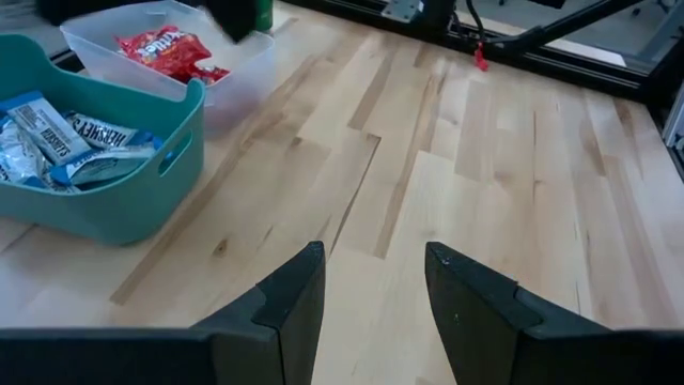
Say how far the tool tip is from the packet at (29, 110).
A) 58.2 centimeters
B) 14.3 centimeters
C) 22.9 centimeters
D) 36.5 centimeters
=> D)
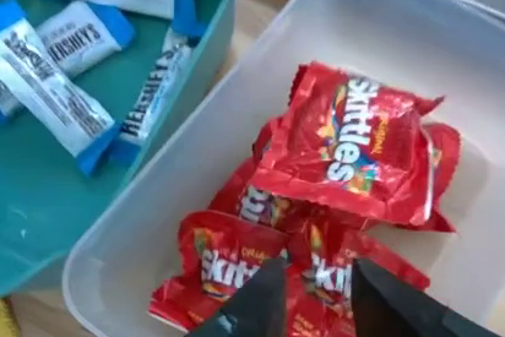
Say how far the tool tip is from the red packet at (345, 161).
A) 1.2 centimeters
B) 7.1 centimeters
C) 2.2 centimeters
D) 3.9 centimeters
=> B)
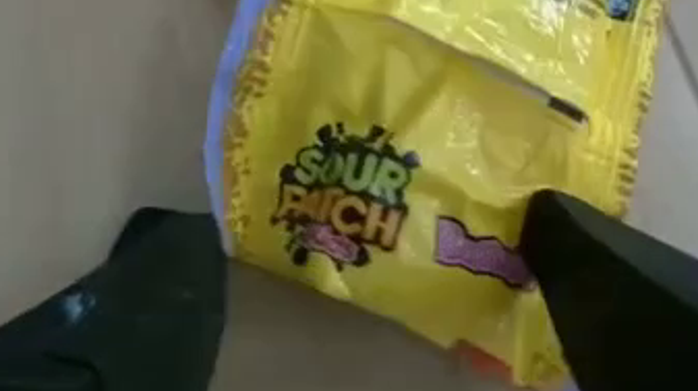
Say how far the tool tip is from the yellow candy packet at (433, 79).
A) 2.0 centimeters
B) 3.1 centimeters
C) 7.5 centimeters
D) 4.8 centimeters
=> B)
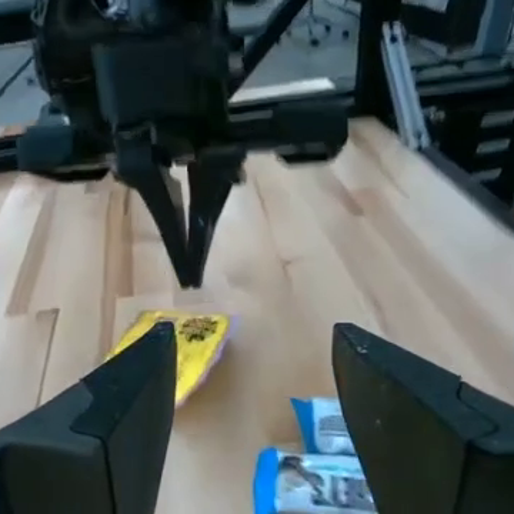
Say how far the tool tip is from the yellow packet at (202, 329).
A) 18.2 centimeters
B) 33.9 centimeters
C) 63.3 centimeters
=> A)
